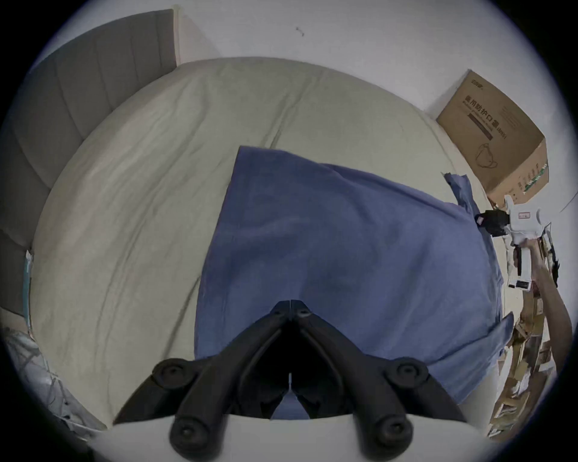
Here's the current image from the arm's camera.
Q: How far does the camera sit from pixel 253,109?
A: That's 24.1 centimetres.
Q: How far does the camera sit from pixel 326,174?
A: That's 19.4 centimetres.
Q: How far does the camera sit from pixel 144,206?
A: That's 14.0 centimetres.
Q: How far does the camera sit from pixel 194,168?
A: That's 16.9 centimetres.
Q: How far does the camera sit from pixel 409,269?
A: That's 16.3 centimetres.
